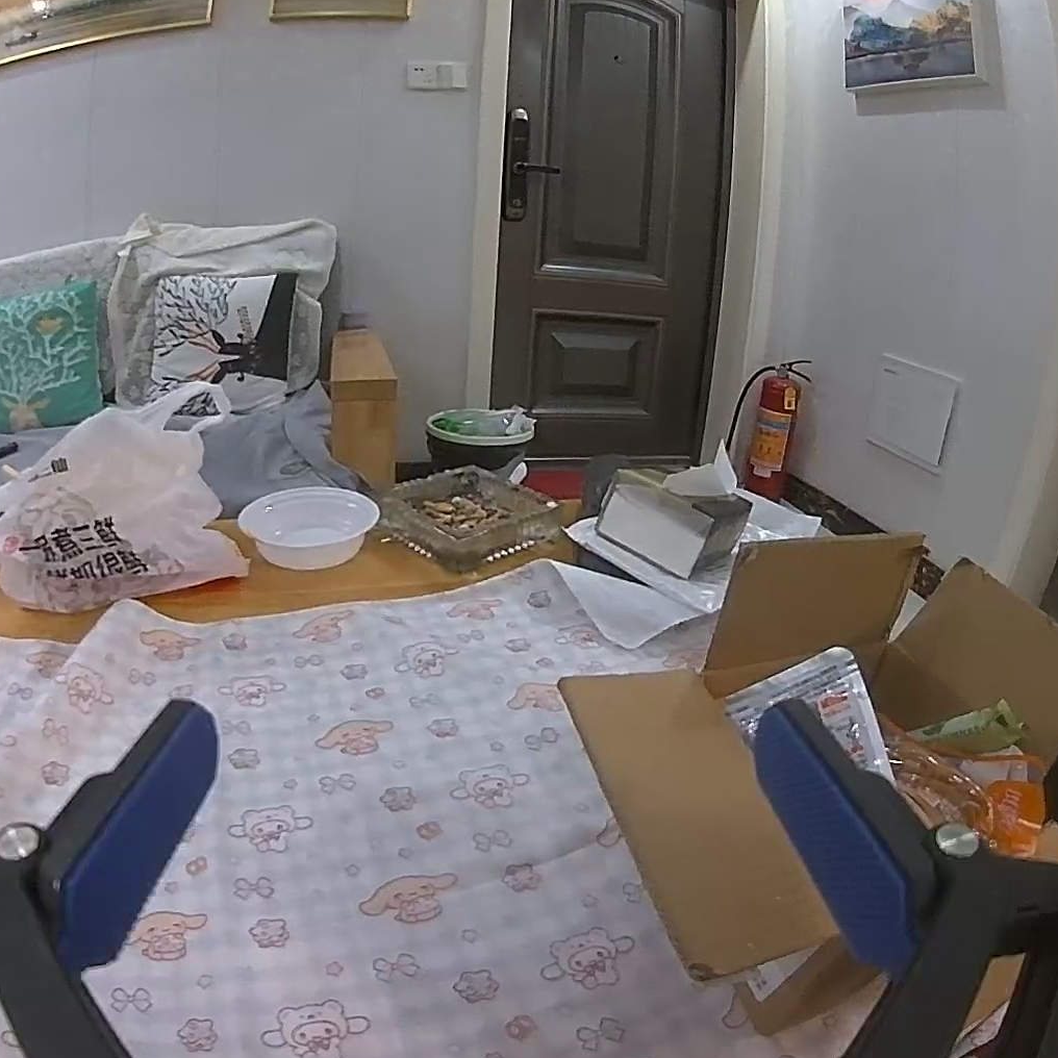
To spot the white bowl at (306, 527) near the beginning of an edge-to-edge sweep of the photo, should the sweep begin at the right or left edge?
left
Which side, right or left, should the arm veer to avoid clipping the pink cartoon-print cloth at (301, 752)?
right
